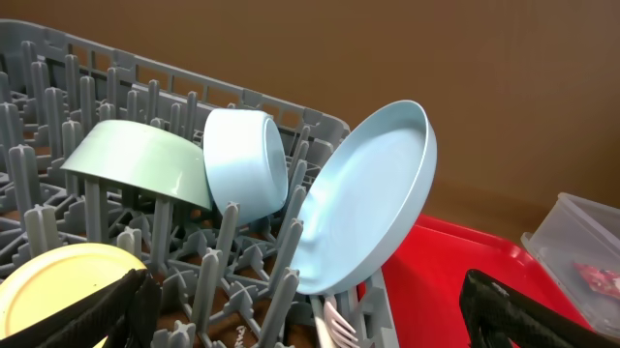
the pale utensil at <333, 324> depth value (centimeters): 19.8
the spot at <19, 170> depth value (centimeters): 22.5
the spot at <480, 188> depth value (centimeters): 69.4
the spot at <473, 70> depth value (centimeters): 56.4
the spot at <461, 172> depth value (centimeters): 67.4
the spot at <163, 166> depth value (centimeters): 22.6
